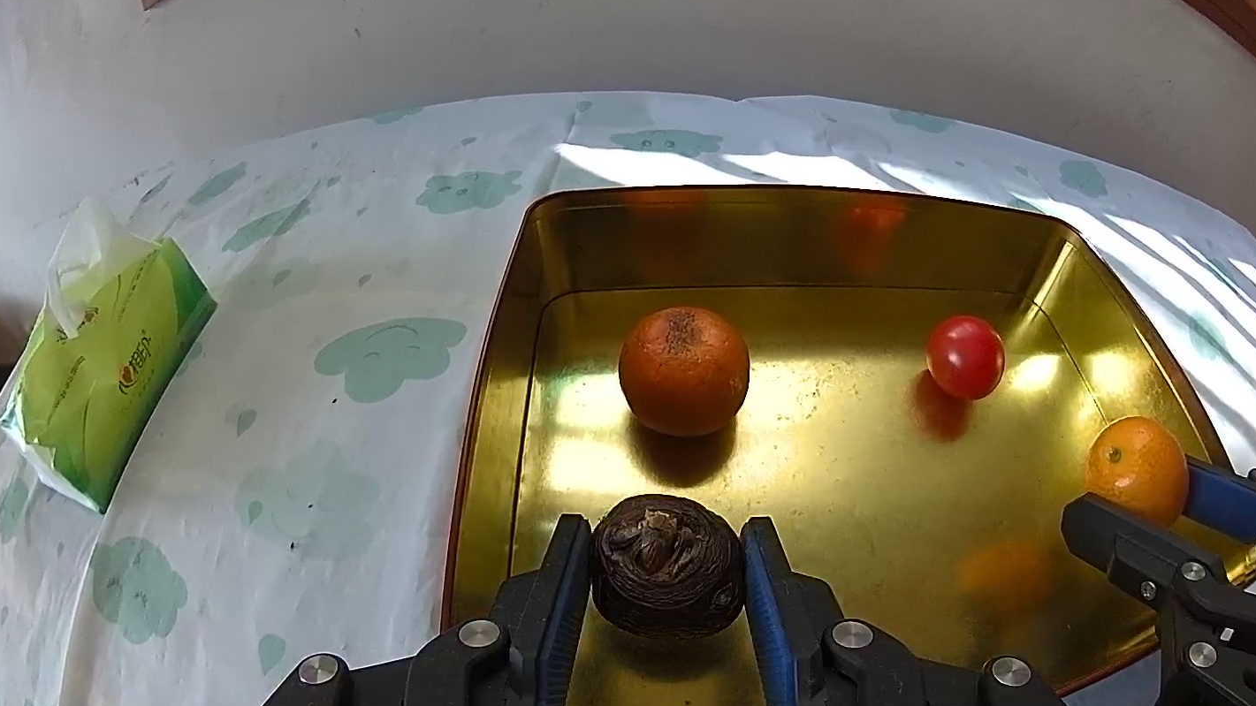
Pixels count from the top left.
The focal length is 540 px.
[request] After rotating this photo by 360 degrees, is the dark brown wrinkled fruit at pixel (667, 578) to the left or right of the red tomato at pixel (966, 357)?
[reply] left
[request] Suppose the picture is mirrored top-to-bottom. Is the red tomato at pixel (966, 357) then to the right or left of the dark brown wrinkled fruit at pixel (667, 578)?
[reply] right
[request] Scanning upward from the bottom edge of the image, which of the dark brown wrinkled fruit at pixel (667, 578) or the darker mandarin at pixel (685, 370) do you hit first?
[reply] the dark brown wrinkled fruit
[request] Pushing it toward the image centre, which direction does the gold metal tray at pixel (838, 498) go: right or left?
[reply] left
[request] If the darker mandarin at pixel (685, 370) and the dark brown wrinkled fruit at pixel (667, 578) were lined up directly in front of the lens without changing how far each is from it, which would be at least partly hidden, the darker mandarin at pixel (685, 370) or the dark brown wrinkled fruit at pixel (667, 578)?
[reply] the darker mandarin
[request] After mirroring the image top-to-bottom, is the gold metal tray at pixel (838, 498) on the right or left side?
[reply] right
